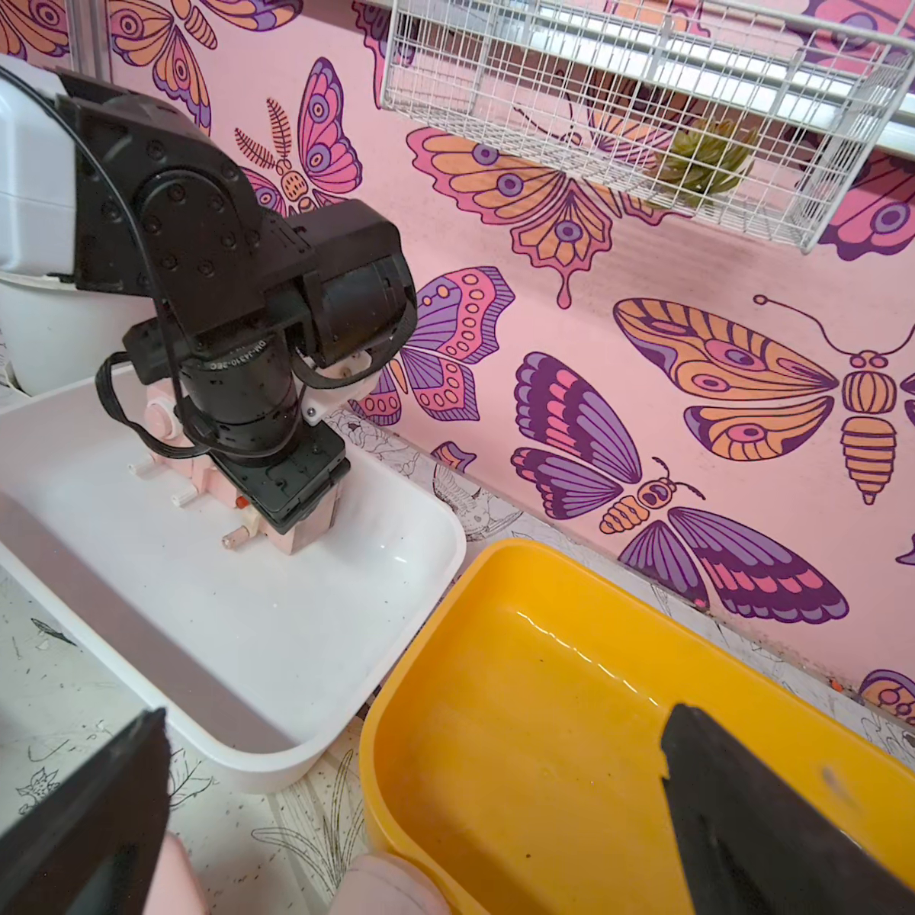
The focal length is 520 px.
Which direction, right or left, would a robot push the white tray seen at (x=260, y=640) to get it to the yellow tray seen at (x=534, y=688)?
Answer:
right
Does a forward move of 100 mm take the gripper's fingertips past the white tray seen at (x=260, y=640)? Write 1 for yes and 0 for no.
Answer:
0
